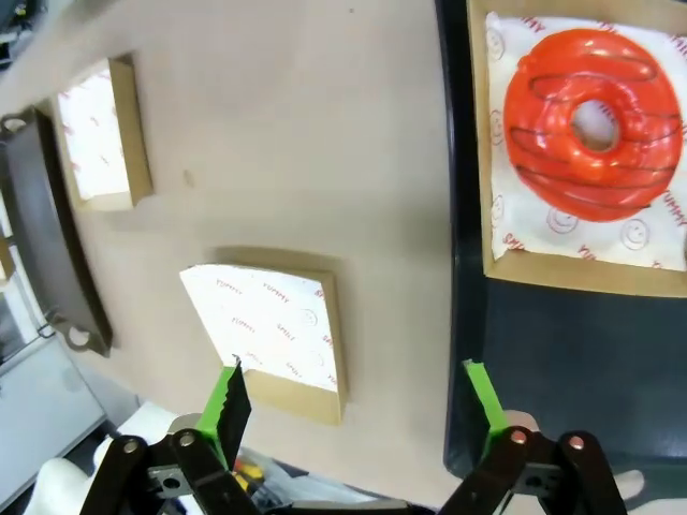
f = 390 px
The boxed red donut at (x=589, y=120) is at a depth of 6 in.
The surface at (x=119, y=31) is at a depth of 11 in.
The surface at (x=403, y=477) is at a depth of 14 in.
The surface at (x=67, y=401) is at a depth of 125 in.
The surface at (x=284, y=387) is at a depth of 14 in.
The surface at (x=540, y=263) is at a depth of 8 in.
